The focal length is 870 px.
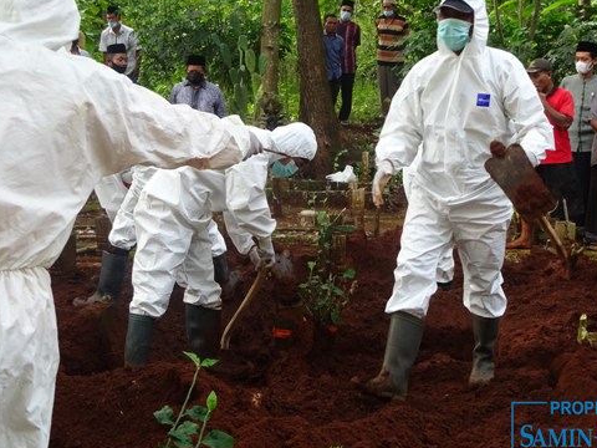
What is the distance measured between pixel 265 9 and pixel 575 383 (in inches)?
332

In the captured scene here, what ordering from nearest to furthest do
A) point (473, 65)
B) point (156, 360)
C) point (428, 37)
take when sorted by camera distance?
1. point (473, 65)
2. point (156, 360)
3. point (428, 37)

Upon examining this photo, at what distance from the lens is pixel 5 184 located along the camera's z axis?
273 centimetres

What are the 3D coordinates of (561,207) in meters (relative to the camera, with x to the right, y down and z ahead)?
(2.82, -0.18, 9.33)

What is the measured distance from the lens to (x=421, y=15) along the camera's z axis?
46.1 feet

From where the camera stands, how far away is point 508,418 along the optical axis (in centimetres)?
451

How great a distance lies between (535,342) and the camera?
568cm

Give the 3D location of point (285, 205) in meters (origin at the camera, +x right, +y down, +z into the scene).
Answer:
(-0.16, -0.23, 10.99)

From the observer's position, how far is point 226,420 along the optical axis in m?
4.13

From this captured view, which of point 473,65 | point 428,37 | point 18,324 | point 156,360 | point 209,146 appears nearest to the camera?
point 18,324

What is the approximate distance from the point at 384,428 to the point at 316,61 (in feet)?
27.0

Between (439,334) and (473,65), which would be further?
(439,334)

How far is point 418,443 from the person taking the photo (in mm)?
4270

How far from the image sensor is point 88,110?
2903mm

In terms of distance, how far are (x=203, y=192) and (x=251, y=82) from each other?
24.8ft

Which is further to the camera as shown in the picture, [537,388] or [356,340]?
[356,340]

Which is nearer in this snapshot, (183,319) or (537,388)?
(537,388)

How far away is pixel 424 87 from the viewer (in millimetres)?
4980

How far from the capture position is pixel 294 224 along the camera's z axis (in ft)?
31.4

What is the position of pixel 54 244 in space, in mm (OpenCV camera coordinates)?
(-796, 67, 2864)

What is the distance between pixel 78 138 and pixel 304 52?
30.2 feet

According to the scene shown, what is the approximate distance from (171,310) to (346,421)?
251 centimetres

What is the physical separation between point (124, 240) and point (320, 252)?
4.87 feet
